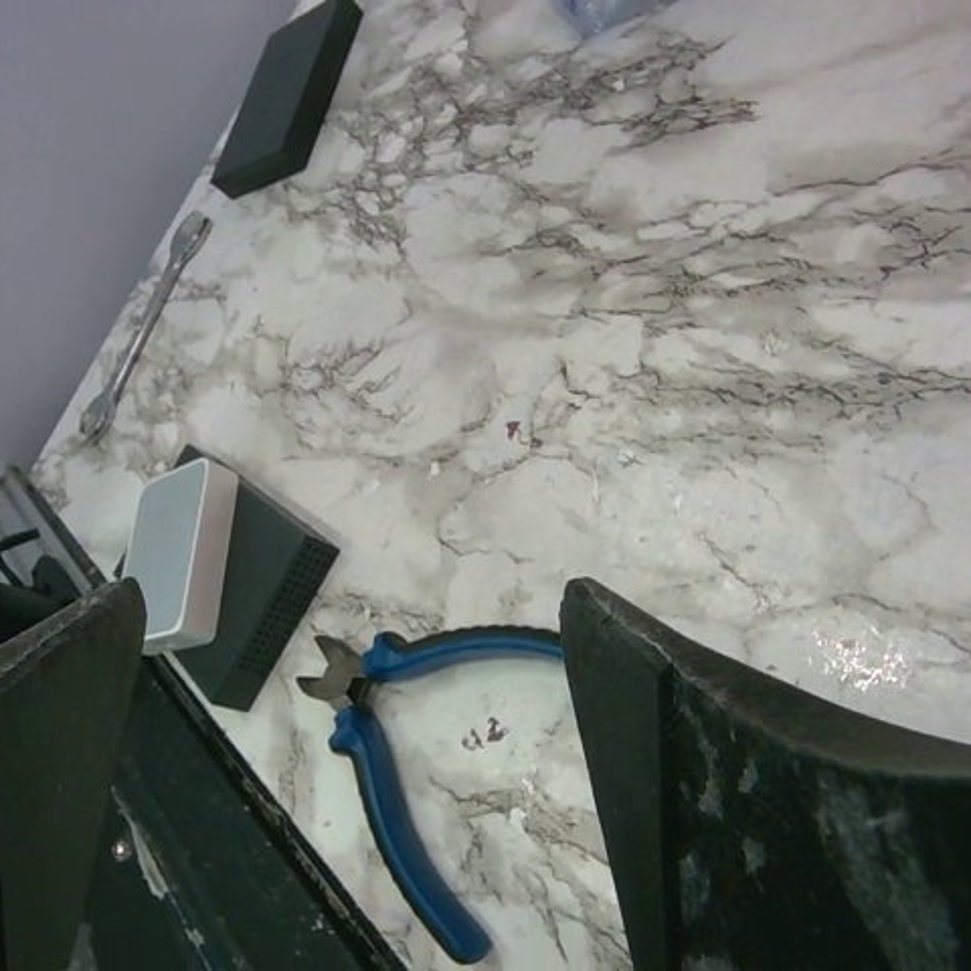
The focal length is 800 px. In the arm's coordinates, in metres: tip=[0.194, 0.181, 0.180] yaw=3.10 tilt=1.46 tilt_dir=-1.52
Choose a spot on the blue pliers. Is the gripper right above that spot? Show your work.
Blue pliers: pixel (395, 658)
Spot straight below the gripper: (702, 757)
Offset right in the image: about -0.112 m
Offset up in the image: about 0.057 m
Image right, in the arm's axes = (cos(yaw), sin(yaw)) = (cos(3.10), sin(3.10)) = (-0.999, 0.042)
Image up, in the arm's axes = (-sin(yaw), cos(yaw)) = (-0.042, -0.999)
Move = offset right * image right + offset up * image up = -0.112 * (-0.999, 0.042) + 0.057 * (-0.042, -0.999) = (0.109, -0.062) m
New position = tip + move = (0.194, 0.181) + (0.109, -0.062) = (0.303, 0.119) m
Distance to move = sqrt(0.109^2 + (-0.062)^2) = 0.125 m
Lined up (within 0.02 m)? 0.125 >= 0.02, so no
